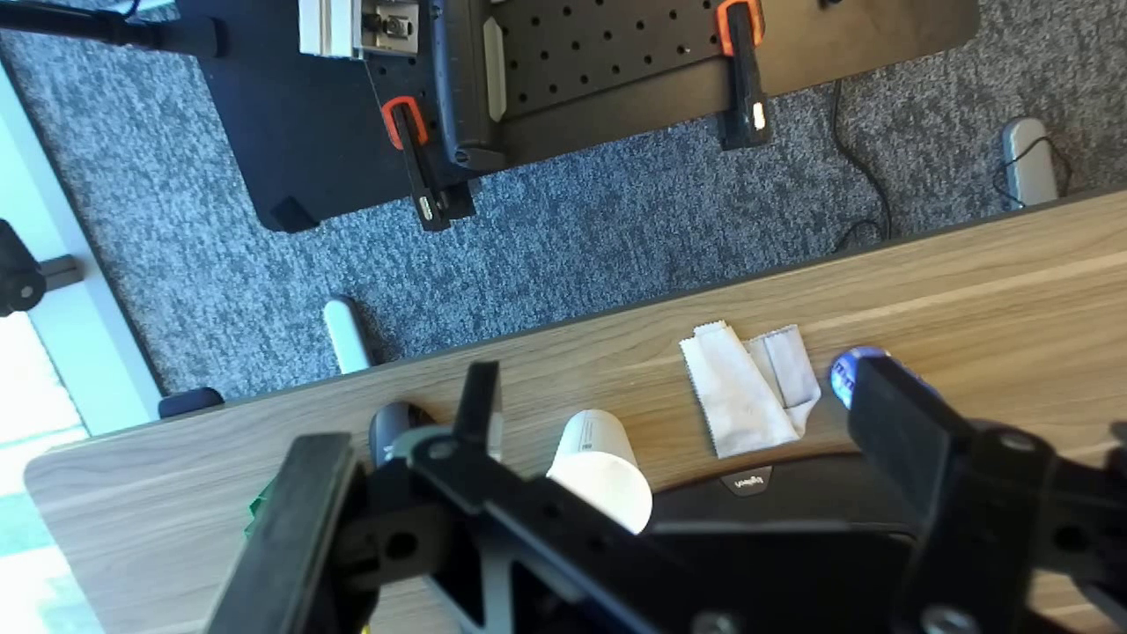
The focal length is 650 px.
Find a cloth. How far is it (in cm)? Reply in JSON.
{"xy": [757, 388], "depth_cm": 56.9}
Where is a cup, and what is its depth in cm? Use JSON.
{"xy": [592, 469], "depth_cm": 49.8}
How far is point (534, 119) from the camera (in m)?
0.511
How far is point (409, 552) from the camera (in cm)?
11.3
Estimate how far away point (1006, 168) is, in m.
1.201
